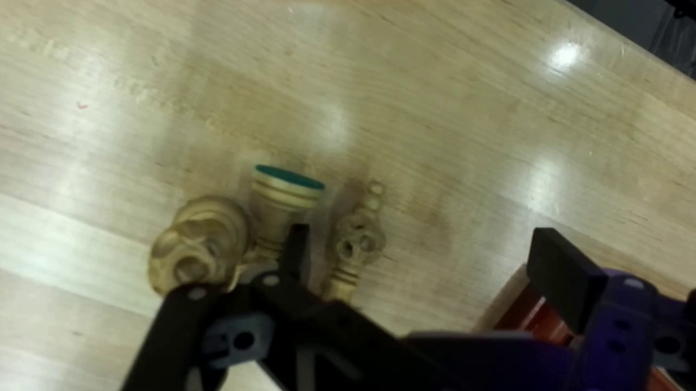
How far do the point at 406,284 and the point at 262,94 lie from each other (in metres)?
0.104

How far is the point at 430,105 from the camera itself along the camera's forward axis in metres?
0.178

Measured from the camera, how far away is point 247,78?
162 mm

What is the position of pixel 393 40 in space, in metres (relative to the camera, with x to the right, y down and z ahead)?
(0.020, -0.068, 0.174)

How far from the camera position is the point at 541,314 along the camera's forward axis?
0.577 feet

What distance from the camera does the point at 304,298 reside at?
105mm

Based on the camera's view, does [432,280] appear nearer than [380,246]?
No

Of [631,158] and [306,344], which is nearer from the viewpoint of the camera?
[306,344]

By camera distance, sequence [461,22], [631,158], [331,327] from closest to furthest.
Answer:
[331,327], [461,22], [631,158]

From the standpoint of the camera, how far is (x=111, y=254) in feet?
0.510

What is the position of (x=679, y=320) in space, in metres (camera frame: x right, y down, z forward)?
(0.090, 0.034, 0.109)

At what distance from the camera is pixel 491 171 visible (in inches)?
7.33

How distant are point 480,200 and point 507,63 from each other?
0.212 ft

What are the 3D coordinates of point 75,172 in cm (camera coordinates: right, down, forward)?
(-10.4, -0.9, 15.2)

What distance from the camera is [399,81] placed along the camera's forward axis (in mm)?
175

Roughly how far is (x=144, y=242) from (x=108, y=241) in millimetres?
13

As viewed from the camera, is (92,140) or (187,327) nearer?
(187,327)

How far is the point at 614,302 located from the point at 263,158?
0.128 meters

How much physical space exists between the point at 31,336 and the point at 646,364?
195 millimetres

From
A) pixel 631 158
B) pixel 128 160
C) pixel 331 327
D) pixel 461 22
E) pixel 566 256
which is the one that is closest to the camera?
pixel 331 327

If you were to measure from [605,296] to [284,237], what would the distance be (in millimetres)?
103

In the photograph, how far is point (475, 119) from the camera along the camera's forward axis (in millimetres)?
183

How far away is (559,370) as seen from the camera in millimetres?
83
